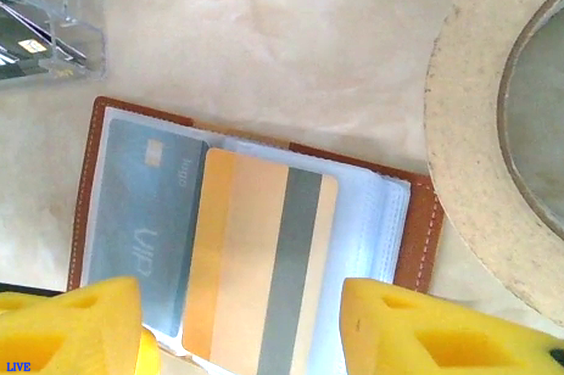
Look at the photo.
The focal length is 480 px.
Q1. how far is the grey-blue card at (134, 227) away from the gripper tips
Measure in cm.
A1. 12.6

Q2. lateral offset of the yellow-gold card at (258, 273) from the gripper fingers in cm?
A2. right: 0.7

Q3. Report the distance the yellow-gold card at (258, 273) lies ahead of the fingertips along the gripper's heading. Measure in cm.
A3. 6.8

